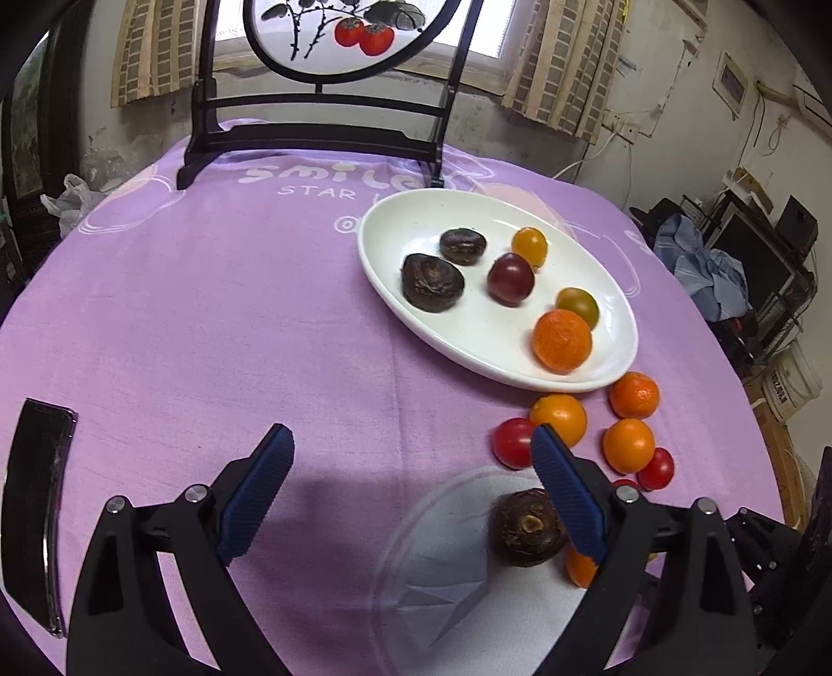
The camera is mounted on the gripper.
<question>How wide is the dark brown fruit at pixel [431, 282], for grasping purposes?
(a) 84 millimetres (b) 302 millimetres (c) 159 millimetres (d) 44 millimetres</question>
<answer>d</answer>
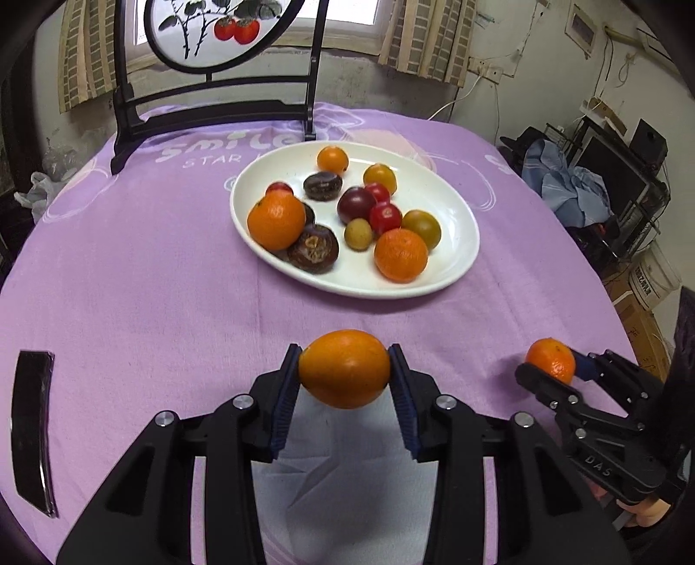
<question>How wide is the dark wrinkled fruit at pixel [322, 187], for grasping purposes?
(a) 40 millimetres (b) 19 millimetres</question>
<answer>a</answer>
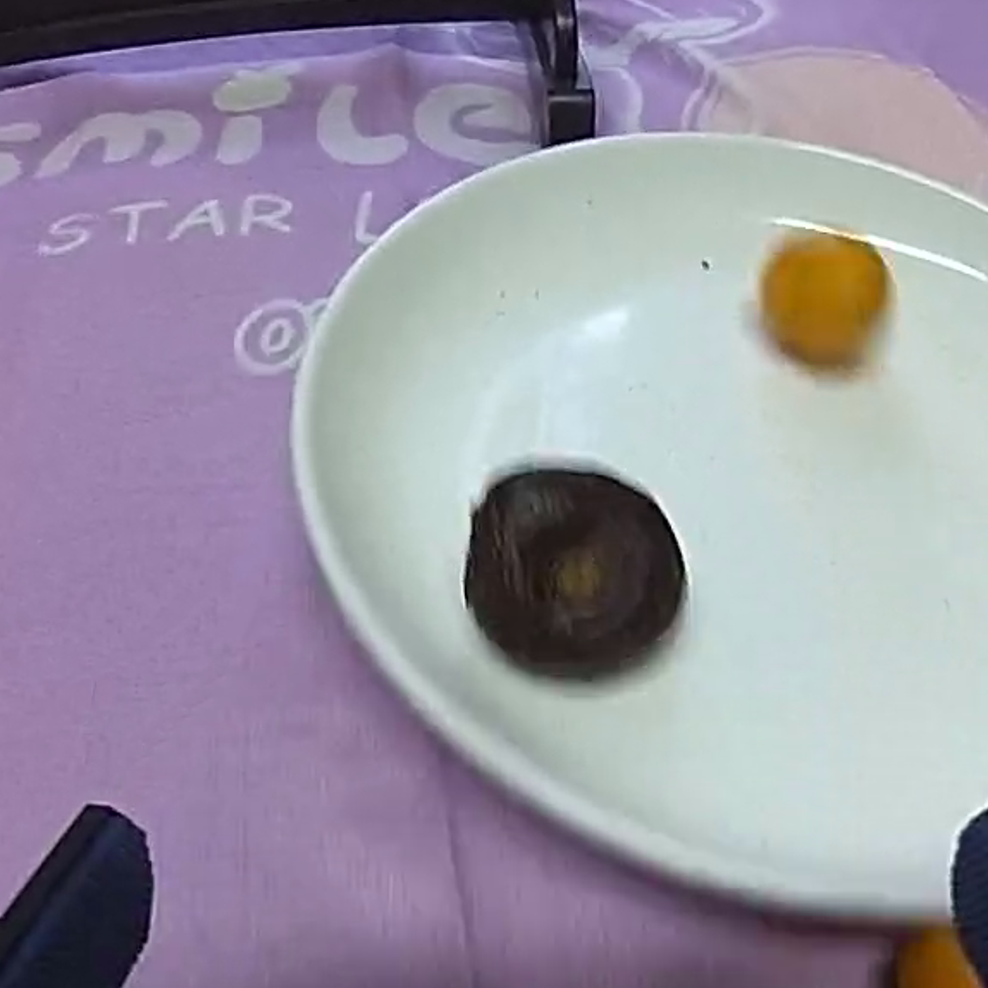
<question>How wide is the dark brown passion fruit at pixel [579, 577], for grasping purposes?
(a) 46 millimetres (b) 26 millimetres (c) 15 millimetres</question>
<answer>a</answer>
